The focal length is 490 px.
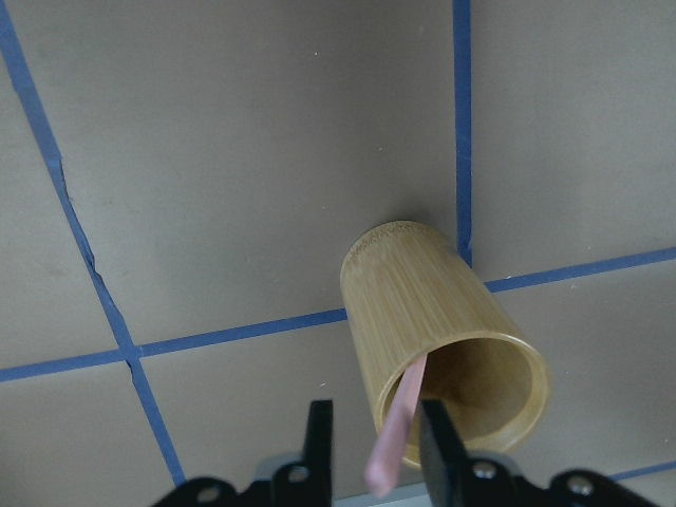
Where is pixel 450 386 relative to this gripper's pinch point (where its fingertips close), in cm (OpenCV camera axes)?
(5.0, 1.8, 12.1)

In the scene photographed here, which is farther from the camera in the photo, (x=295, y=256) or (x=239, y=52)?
(x=295, y=256)

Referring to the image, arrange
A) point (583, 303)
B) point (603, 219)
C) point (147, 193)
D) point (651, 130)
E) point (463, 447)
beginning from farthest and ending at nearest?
point (583, 303) → point (603, 219) → point (651, 130) → point (147, 193) → point (463, 447)

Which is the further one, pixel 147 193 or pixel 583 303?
pixel 583 303

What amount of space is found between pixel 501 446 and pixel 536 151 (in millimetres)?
178

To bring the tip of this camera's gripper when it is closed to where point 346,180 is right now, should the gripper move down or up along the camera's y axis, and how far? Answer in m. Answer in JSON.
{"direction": "up", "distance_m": 0.103}

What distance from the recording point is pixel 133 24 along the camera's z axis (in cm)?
25.1

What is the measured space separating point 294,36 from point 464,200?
0.144 meters

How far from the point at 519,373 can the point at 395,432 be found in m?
0.100

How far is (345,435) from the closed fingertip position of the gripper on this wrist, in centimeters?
25.3

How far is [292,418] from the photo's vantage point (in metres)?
0.380

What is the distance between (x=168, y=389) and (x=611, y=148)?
13.57 inches

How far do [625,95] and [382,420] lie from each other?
0.245 metres

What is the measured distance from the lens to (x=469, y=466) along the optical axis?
0.114m

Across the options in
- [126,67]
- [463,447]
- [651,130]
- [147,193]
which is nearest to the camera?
[463,447]

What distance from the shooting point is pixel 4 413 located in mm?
347

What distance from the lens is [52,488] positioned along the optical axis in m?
0.383

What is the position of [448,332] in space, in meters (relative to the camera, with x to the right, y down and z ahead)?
(0.044, 0.035, 0.208)

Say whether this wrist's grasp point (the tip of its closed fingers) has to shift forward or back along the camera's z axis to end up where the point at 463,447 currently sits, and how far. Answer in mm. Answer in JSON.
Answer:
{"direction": "back", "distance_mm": 33}

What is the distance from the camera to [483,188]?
31.5 cm

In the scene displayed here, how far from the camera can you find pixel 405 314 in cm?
23.2

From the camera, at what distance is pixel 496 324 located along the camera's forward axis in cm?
21.3

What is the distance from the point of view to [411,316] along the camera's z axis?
0.228m

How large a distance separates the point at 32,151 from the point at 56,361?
0.482 feet

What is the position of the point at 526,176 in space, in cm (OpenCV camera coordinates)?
(11.8, -4.7, 31.5)

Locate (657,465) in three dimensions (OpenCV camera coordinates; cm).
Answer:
(29.8, 20.5, 46.1)
